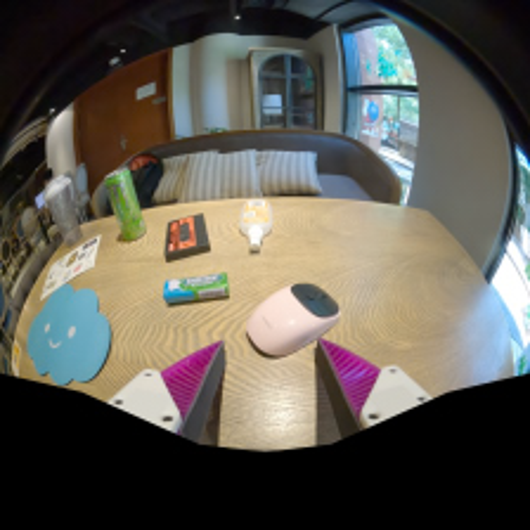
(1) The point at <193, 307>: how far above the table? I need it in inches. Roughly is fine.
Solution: about 0 inches
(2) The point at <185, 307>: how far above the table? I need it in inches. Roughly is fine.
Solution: about 0 inches
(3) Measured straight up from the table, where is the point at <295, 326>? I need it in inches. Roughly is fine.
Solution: about 1 inch
